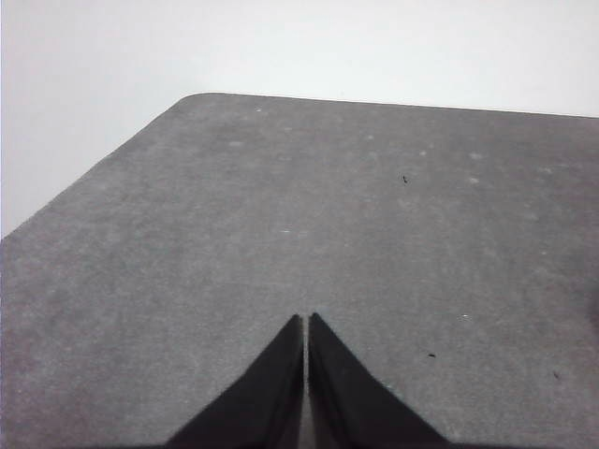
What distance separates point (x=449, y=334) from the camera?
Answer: ~278 mm.
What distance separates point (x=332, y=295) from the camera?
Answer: ~306 mm.
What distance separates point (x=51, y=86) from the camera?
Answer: ~714 mm.
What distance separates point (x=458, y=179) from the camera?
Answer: ~472 mm.
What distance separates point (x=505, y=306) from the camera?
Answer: ~302 mm.
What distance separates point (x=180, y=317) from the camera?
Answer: ~283 mm.
